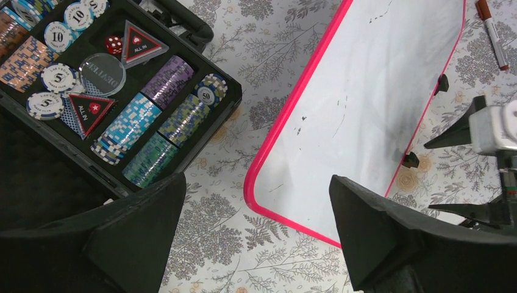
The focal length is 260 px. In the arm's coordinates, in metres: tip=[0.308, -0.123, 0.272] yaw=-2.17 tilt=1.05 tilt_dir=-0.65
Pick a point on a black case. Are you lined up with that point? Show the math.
Black case: at (56, 135)
Where the gripper would land, going straight down: (252, 184)
Offset right in the picture: about -0.244 m
Offset up in the picture: about 0.067 m
Picture right, in the arm's axes = (cos(yaw), sin(yaw)) = (cos(-2.17), sin(-2.17)) = (-0.564, -0.826)
Picture up, in the arm's axes = (-sin(yaw), cos(yaw)) = (0.826, -0.564)
Move = offset right * picture right + offset up * picture up = -0.244 * (-0.564, -0.826) + 0.067 * (0.826, -0.564) = (0.193, 0.164) m
Goal = tip + move = (0.308, -0.123) + (0.193, 0.164) = (0.501, 0.041) m
Length of the move = sqrt(0.193^2 + 0.164^2) = 0.253 m
Lined up (within 0.02 m)? 0.253 >= 0.02, so no
